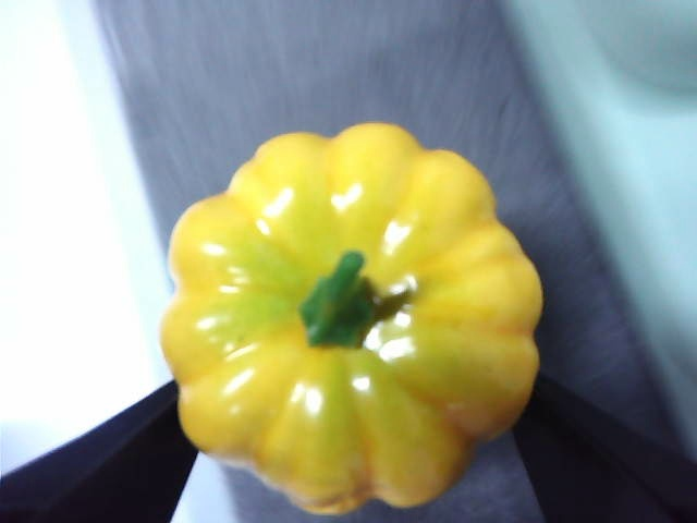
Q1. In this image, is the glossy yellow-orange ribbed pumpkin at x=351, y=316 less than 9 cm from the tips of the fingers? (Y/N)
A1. Y.

